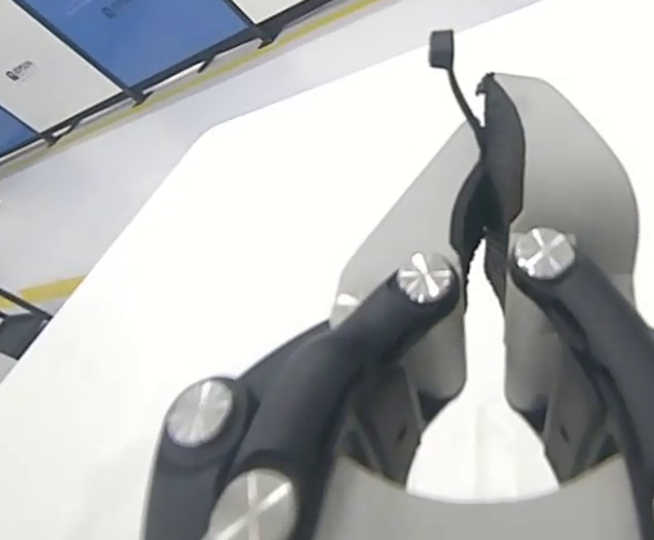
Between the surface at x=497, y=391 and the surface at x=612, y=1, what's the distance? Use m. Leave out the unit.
0.32
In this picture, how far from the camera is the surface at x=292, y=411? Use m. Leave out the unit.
0.08
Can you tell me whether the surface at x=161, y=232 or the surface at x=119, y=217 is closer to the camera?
surface at x=161, y=232
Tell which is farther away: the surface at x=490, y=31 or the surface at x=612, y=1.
surface at x=490, y=31
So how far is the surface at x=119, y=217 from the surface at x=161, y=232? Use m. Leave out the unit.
2.08
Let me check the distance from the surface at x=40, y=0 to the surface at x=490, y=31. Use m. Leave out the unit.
3.49
